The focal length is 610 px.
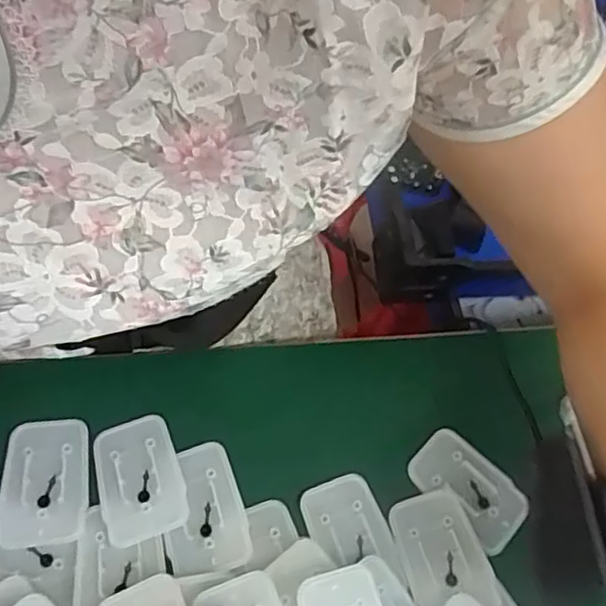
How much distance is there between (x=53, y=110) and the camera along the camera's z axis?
202 millimetres

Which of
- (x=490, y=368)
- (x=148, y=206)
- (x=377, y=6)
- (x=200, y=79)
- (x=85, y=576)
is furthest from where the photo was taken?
(x=490, y=368)

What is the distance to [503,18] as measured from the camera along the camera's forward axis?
0.21 m

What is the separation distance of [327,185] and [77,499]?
22.6 centimetres

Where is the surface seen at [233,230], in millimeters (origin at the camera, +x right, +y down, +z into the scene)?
(-29, -30, 255)

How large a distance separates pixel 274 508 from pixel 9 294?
0.19 m

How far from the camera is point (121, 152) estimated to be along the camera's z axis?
226 mm

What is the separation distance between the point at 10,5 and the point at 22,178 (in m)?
0.07

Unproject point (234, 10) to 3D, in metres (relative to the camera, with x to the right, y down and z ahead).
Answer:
(-0.022, -0.096, 0.198)

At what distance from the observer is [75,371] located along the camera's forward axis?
1.440 ft

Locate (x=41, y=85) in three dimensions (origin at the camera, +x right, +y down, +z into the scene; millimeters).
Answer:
(-83, -69, 194)

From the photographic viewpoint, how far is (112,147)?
225mm

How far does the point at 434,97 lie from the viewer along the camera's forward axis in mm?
248

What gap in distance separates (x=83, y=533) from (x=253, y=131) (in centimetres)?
23.9

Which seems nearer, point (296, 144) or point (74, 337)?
point (296, 144)

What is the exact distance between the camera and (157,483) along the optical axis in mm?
345

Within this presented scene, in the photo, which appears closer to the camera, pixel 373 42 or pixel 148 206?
pixel 373 42

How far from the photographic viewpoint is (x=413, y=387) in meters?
0.44

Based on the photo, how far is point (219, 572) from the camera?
1.086 ft

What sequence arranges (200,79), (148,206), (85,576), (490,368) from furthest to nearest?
1. (490,368)
2. (85,576)
3. (148,206)
4. (200,79)

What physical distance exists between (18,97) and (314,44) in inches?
3.75

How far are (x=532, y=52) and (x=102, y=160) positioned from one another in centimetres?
16.5

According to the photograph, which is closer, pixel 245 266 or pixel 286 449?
pixel 245 266
